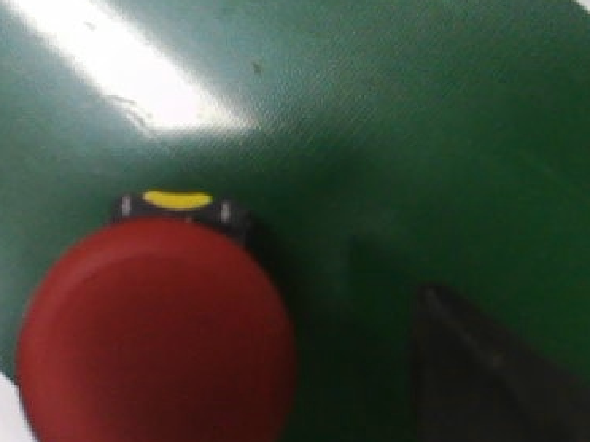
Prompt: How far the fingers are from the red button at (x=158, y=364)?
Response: 0.7 centimeters

